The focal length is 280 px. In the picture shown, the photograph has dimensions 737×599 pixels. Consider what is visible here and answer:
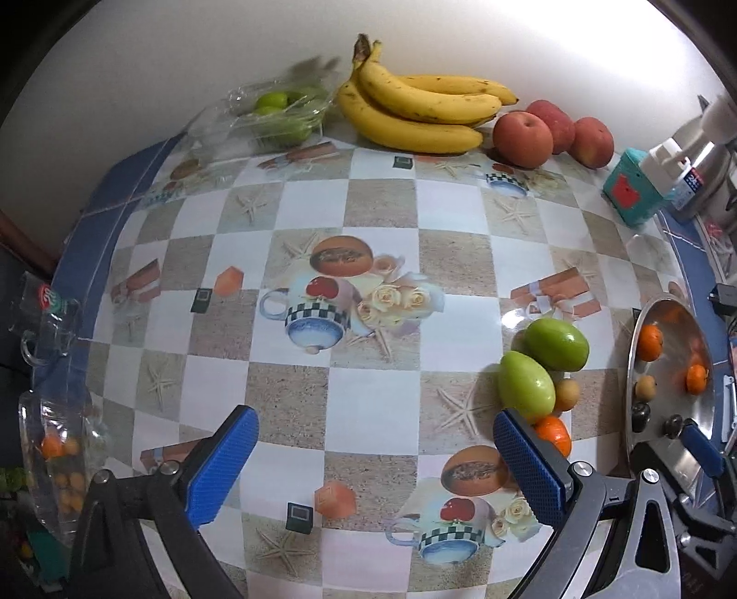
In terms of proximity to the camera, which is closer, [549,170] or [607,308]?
[607,308]

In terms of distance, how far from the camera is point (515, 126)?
225 mm

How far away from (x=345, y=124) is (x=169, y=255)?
10.44 inches

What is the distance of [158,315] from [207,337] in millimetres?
74

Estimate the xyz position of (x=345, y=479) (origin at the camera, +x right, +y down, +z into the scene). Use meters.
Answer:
(-0.020, 0.111, 0.180)

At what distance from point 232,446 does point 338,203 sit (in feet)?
0.750

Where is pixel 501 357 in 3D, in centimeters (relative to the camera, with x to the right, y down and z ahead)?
(10.0, 2.6, 20.4)

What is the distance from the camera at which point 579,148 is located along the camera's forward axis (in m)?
0.260

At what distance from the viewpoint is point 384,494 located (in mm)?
176

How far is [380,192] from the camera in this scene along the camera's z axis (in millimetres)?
251

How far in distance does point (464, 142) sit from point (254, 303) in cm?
27.1

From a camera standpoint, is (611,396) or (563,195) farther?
(563,195)

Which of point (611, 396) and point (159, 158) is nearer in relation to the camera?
point (611, 396)

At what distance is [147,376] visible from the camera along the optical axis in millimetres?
205

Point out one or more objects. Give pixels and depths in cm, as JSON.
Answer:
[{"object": "counter", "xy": [368, 396], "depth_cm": 19.9}, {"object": "orange", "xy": [555, 433], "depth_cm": 15.3}, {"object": "small brown fruit", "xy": [566, 394], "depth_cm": 17.2}]

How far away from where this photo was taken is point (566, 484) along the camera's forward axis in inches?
2.23

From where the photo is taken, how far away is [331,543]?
6.38 inches

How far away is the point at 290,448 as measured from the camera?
0.188 metres
